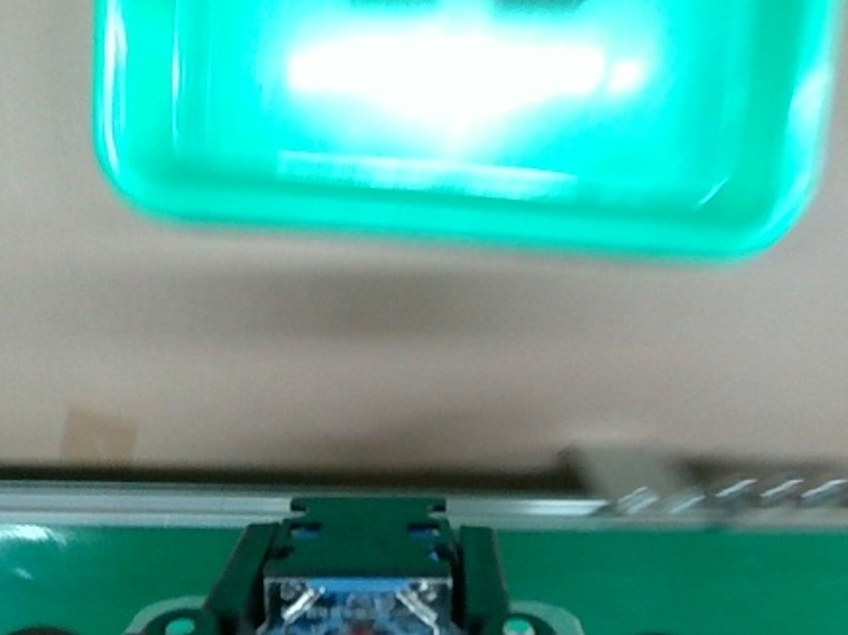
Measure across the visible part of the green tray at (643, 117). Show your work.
True span ≈ 25.4 cm
Edge pixels: (97, 44), (833, 44)
Span in pixels = 833 - 97 = 736 px
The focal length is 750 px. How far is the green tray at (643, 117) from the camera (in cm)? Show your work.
Depth = focal length · true span / span in pixels = 750 · 25.4 / 736 = 25.9 cm
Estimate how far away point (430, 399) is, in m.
0.300
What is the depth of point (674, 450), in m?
0.301
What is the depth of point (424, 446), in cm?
30.3
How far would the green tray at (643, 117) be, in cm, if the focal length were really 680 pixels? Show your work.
Depth = focal length · true span / span in pixels = 680 · 25.4 / 736 = 23.5 cm
